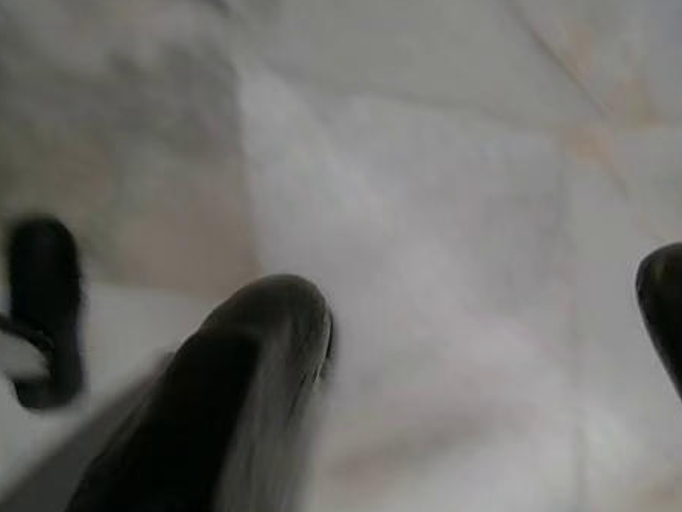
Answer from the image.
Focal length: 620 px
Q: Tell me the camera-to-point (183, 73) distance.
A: Approx. 631 millimetres
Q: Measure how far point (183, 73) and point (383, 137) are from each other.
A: Approx. 209 millimetres
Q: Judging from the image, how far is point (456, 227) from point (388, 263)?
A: Approx. 80 millimetres
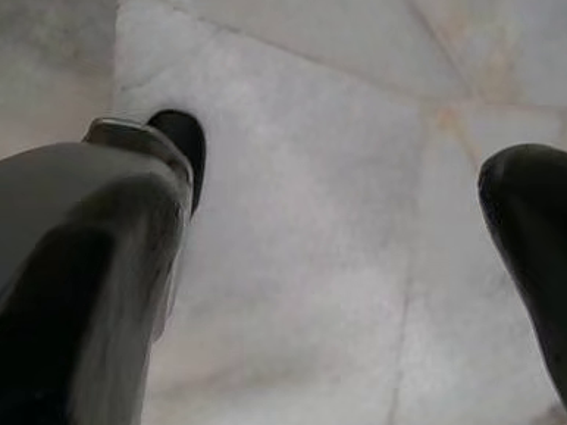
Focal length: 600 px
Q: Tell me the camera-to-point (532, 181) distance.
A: Approx. 91 millimetres
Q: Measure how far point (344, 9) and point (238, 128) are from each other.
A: Approx. 163 millimetres
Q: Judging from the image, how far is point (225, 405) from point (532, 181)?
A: Approx. 625 millimetres
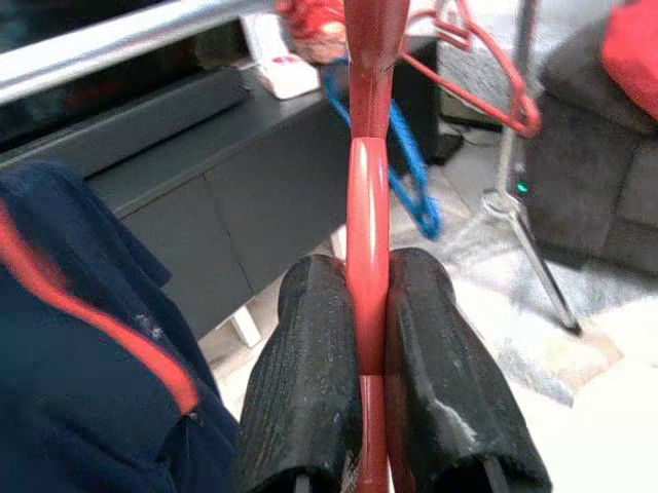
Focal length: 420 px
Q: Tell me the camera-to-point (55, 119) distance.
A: Approx. 830 millimetres
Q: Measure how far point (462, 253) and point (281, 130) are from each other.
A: Approx. 695 millimetres
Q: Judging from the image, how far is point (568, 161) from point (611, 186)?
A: Approx. 104 millimetres
